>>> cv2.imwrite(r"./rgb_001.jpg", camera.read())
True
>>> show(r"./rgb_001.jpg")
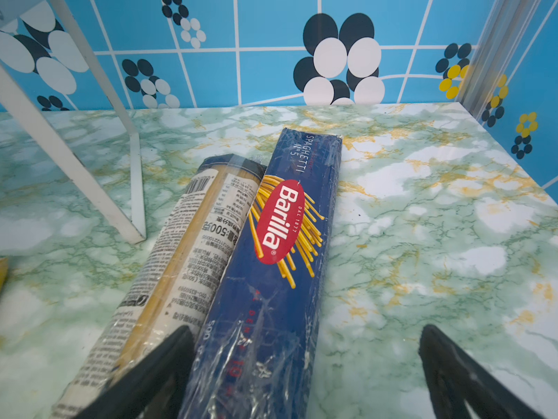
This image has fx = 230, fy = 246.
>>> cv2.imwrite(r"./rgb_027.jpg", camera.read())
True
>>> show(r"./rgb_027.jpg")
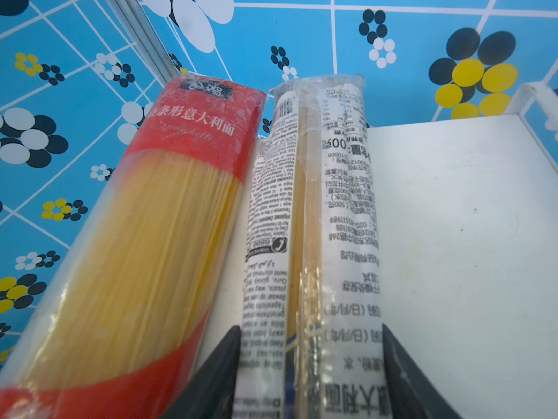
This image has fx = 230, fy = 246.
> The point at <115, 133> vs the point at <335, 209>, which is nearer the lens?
the point at <335, 209>
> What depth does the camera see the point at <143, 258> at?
120mm
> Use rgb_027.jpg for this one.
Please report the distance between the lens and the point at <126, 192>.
138mm
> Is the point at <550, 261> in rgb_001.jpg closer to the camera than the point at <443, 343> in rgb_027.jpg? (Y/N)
N
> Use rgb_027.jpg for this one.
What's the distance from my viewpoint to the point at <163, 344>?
107mm
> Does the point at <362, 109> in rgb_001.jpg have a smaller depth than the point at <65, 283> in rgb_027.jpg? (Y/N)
N
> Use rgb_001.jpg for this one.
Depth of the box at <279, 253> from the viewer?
160mm
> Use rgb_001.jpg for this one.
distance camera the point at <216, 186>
221mm
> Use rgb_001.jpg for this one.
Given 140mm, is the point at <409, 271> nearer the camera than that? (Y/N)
N
